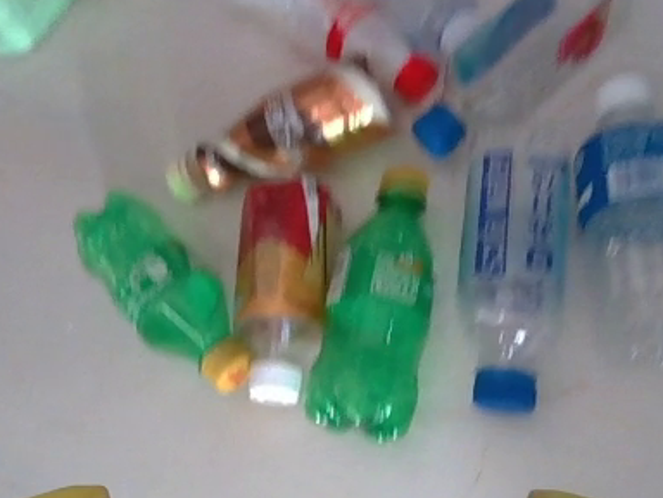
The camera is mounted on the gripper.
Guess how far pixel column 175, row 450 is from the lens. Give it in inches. 16.6 in
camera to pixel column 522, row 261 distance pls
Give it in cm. 35.6 cm
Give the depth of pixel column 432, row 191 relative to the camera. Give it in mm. 451 mm
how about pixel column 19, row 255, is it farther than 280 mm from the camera Yes
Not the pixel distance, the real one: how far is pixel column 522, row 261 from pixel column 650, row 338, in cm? 7.7 cm
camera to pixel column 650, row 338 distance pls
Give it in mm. 353 mm
